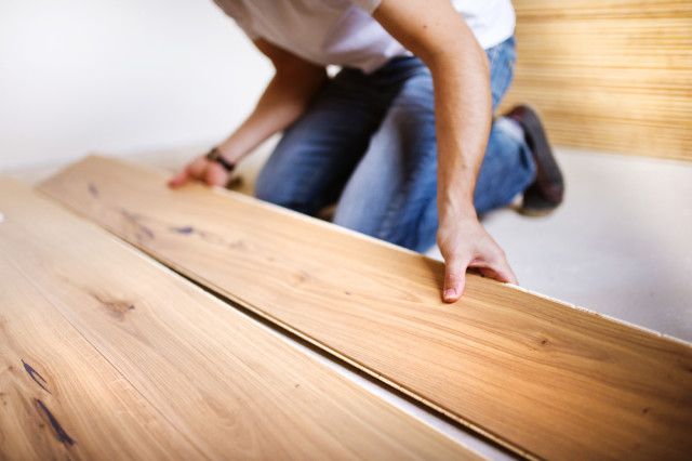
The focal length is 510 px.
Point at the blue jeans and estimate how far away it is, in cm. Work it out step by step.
Pixel: (388, 153)
Edge pixels: (261, 172), (522, 135)
Span in pixels = √((522 - 261)² + (172 - 135)²) = 264 px
Actual span ≈ 51.1 cm
Distance from the camera = focal length × actual span / span in pixels = 510 × 51.1 / 264 = 98.7 cm
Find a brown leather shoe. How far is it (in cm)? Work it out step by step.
Pixel: (545, 166)
Edge pixels: (528, 106), (547, 213)
Span in pixels = √((547 - 528)² + (213 - 106)²) = 109 px
Actual span ≈ 22.4 cm
Distance from the camera = focal length × actual span / span in pixels = 510 × 22.4 / 109 = 104.8 cm
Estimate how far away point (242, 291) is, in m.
0.720
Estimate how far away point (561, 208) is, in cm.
105.8
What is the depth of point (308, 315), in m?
0.659
